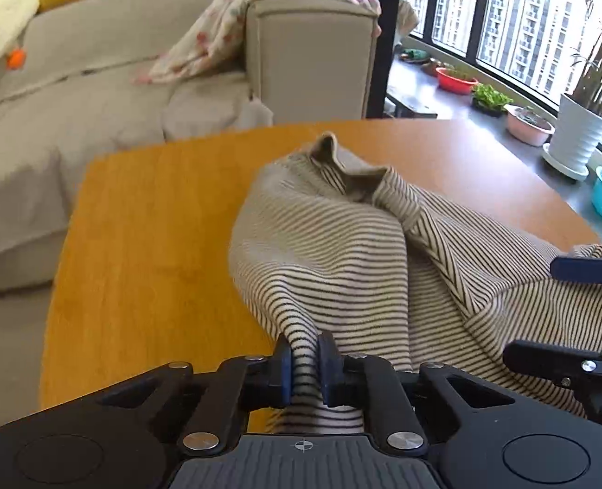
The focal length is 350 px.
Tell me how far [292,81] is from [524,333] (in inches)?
23.98

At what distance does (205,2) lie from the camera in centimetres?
91.0

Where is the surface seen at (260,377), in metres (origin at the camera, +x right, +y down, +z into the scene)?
(-0.012, 0.038, 0.093)

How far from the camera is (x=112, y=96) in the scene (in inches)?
27.38

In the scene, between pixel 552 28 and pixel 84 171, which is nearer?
pixel 84 171

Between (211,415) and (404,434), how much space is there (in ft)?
0.136

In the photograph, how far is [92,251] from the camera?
0.246 metres

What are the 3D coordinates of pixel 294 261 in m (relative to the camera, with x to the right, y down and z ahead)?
(-0.003, 0.008, 0.171)

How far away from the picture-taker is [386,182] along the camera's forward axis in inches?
8.07

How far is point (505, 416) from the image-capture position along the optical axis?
0.195 feet

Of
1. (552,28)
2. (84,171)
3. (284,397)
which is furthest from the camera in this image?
(552,28)

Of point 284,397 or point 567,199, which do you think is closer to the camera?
point 284,397

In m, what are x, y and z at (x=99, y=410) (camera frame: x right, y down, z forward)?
(-0.045, 0.037, 0.062)

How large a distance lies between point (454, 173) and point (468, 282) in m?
0.201

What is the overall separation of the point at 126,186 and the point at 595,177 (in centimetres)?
214.6

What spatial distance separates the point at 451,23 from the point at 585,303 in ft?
10.849

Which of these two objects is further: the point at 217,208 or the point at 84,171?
the point at 84,171

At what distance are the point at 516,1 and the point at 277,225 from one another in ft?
9.343

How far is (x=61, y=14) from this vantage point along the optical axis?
776mm

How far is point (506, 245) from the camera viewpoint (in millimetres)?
222

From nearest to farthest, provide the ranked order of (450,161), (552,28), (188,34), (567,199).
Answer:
(450,161) → (188,34) → (567,199) → (552,28)

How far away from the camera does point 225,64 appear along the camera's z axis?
0.749m

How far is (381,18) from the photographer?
1051 mm
